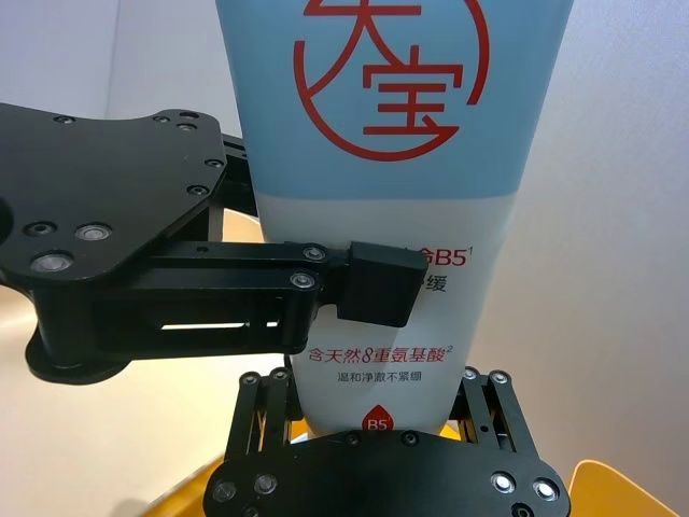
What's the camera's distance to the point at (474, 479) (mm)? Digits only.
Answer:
109
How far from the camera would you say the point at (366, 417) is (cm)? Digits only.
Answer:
12.4
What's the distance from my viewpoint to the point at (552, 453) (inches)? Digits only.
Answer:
15.7
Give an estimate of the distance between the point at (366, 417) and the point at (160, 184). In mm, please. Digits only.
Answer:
85
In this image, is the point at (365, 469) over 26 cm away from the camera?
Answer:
no
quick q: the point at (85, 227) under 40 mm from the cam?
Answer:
no
